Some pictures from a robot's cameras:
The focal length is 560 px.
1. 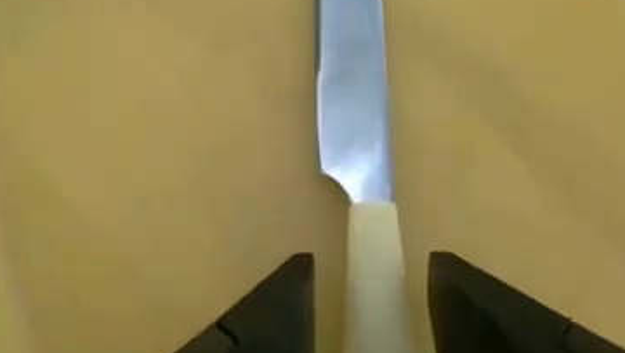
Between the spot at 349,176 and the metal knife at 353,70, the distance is 27 mm.
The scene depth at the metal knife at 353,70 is 137 mm.
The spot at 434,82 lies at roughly 138 mm from the camera.
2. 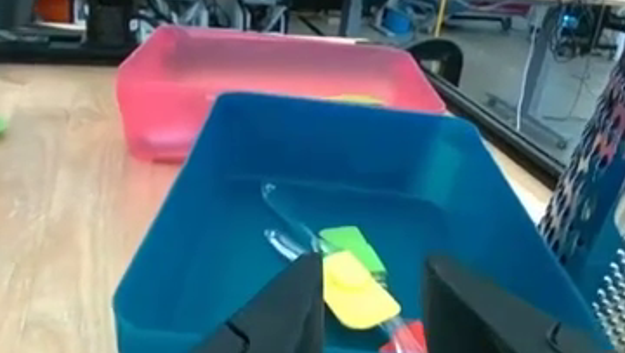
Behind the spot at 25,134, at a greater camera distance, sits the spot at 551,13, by 2369 mm.
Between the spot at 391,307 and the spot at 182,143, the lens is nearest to the spot at 391,307.
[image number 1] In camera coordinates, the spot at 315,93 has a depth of 136 mm.
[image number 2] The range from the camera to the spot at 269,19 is 2230 mm.
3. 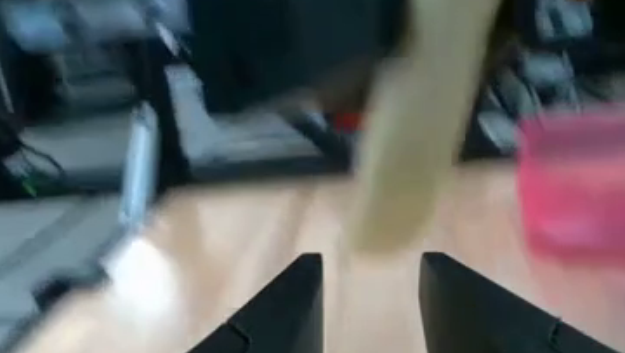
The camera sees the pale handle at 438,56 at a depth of 98 mm.
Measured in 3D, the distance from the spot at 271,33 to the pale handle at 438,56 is 39 mm.
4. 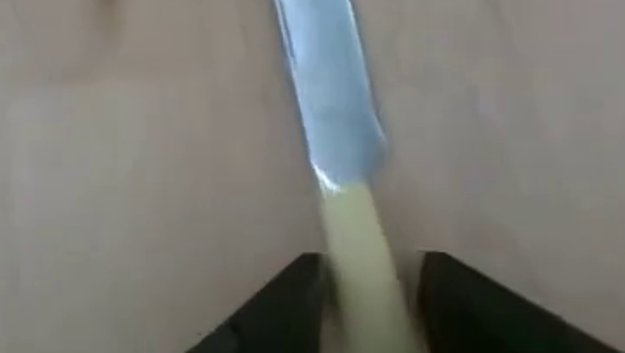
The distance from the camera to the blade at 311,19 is 98 mm.
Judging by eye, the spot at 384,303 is 95 mm from the camera.
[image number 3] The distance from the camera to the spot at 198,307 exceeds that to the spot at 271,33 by 304 mm.
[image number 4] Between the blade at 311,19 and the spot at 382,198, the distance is 33 mm.
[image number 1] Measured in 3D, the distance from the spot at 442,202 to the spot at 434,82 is 30 mm.
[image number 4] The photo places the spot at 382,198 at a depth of 98 mm.
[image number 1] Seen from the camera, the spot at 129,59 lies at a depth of 134 mm.
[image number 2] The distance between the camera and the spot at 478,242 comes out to 350 mm.
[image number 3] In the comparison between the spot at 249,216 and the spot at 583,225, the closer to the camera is the spot at 583,225.
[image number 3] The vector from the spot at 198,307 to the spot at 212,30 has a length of 327 mm.
